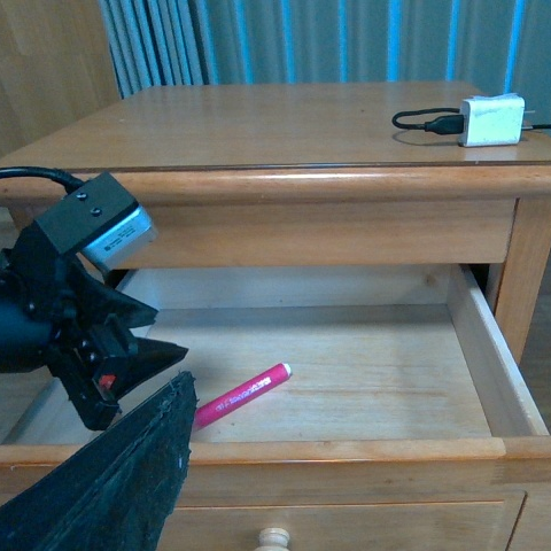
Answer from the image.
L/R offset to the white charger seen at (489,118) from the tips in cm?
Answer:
11.7cm right.
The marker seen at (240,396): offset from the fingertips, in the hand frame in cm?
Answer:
9.6cm left; 22.4cm down; 22.5cm forward.
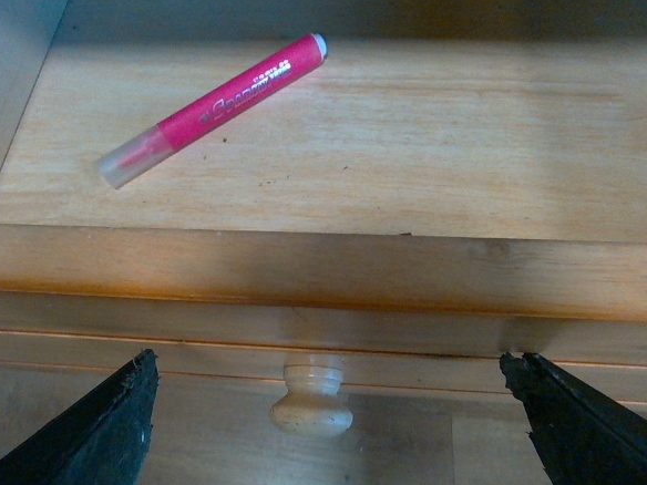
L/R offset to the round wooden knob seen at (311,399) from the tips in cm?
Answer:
0.3cm left.
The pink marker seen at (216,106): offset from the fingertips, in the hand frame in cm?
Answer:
4.6cm left; 2.7cm up; 14.8cm forward.
